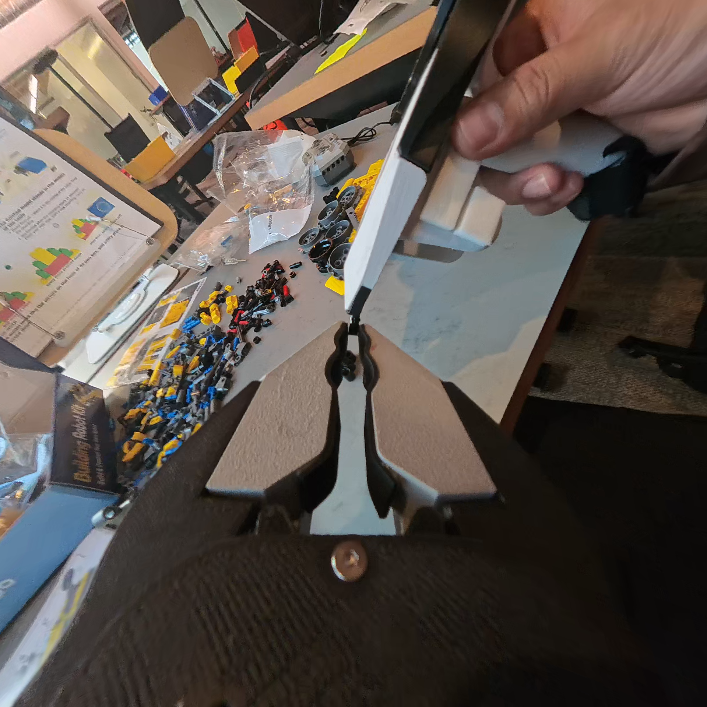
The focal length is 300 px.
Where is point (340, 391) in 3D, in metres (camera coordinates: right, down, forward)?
(-0.009, 0.028, 0.217)

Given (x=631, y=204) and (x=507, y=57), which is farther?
(x=631, y=204)

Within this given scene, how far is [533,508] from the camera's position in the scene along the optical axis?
0.061 m

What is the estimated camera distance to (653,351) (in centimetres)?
63.5

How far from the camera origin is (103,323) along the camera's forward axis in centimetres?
61.1

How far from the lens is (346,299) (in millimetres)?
141

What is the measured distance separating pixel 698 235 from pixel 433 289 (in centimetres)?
105.4

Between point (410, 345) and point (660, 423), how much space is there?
17.9 centimetres

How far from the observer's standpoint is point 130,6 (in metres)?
1.236

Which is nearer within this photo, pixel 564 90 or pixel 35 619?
pixel 564 90

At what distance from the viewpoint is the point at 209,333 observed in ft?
1.177

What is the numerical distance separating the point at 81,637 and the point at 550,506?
0.084 meters

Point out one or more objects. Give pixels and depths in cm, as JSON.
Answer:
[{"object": "grey table", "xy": [459, 306], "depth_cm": 20.6}]

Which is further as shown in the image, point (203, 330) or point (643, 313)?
point (643, 313)

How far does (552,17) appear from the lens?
113 millimetres

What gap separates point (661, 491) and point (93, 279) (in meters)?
0.680

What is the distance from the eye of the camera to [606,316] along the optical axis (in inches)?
31.20

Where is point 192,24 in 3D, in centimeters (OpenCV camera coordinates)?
(-79.2, -161.4, 145.5)
